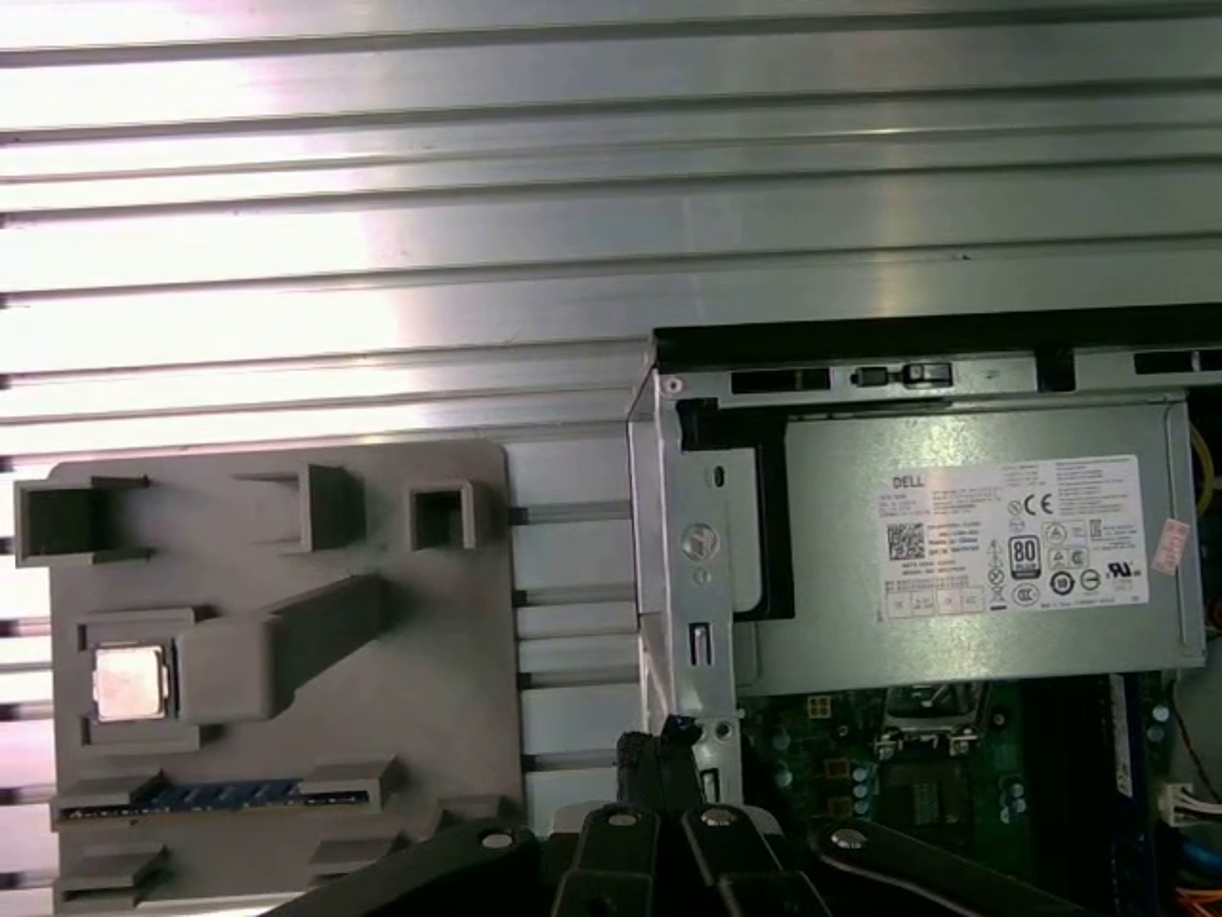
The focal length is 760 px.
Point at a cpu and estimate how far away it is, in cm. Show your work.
Pixel: (132, 681)
Edge pixels: (128, 646), (132, 720)
Span in pixels = √((132 − 128)² + (720 − 646)²) = 74 px
Actual span ≈ 3.4 cm
Depth = focal length × actual span ÷ span in pixels = 760 × 3.4 ÷ 74 = 34.9 cm
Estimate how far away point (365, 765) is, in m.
0.353
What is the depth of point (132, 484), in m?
0.355
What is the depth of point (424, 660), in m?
0.361
